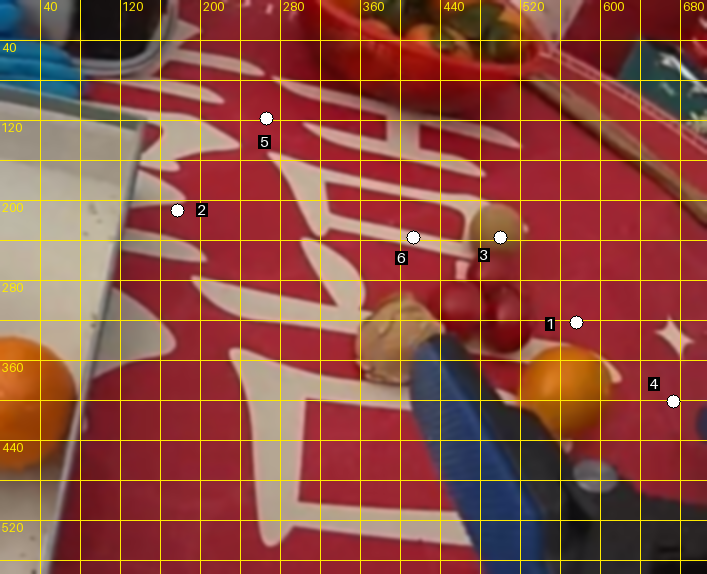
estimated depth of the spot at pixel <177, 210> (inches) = 10.0
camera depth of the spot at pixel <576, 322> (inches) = 11.4
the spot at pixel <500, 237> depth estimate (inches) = 11.1
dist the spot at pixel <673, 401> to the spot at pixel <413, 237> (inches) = 5.8
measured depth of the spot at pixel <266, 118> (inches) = 12.4
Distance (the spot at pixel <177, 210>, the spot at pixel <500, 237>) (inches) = 5.5
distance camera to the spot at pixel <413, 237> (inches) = 11.4
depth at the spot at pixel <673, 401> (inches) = 10.9
